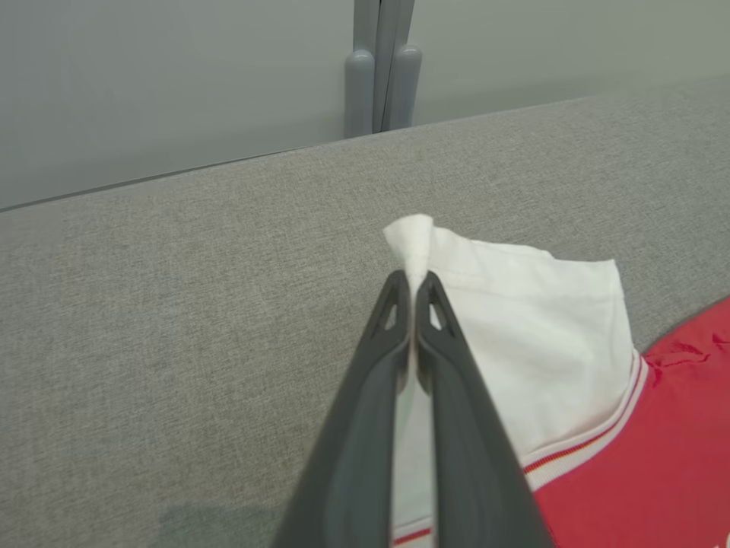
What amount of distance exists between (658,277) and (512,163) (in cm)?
12.0

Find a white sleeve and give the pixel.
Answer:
[545, 319]

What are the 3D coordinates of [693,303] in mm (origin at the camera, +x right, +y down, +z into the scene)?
(200, 18, 204)

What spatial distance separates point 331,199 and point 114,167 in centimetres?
42.3

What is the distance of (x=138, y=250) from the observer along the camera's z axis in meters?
0.207

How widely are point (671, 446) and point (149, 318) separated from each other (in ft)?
0.850

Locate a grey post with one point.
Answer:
(380,68)

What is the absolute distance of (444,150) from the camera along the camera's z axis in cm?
25.7

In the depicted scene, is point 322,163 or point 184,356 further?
point 322,163

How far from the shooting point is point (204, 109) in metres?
0.472

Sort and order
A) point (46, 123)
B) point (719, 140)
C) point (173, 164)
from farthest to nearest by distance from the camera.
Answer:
point (173, 164)
point (46, 123)
point (719, 140)

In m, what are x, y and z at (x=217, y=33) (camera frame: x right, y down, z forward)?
(-0.158, -0.258, 0.394)

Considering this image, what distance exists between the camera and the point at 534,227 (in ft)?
0.733

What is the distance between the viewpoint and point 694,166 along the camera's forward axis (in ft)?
0.867

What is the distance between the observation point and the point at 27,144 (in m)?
0.442

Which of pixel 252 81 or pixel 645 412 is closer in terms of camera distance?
pixel 645 412

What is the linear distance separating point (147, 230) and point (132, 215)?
0.053 feet

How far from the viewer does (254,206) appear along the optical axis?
0.733 ft

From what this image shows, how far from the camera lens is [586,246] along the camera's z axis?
21.7 cm
